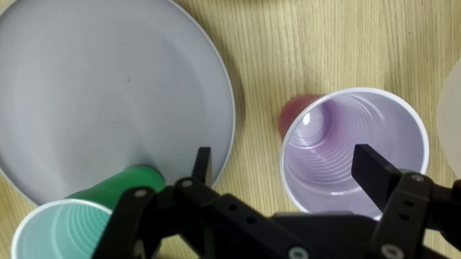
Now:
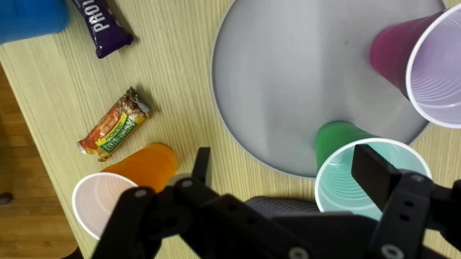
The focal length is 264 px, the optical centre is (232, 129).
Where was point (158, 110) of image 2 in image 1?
out of view
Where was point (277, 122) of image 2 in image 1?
[67, 152]
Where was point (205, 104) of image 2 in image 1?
out of view
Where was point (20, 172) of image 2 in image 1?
out of view
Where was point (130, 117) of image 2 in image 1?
out of view
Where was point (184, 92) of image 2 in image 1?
out of view
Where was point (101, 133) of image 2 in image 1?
out of view
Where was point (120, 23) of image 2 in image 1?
out of view
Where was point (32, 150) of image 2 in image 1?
out of view
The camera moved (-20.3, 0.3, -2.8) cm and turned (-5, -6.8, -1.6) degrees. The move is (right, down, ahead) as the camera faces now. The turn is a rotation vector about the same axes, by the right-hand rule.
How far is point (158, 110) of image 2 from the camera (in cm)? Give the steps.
Match in image 1: out of view, so can't triangulate
Depth ≈ 36.1 cm
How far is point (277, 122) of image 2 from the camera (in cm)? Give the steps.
Match in image 1: (67, 152)
Lens distortion: small
With the camera's turn undone = (67, 152) rotated by (5, 6.8, 1.6) degrees = (108, 124)
Shift in x = 108 - 277 = -169 px
Pixels from centre = 108 - 232 = -124 px
Depth = (focal length × move right - pixels from centre × move ahead) / shift = (264 × (-20.3) - (-124) × (-2.8)) / (-169) = (-5359.2 - 347.2) / (-169) = -5706.4 / (-169) = 33.8 cm
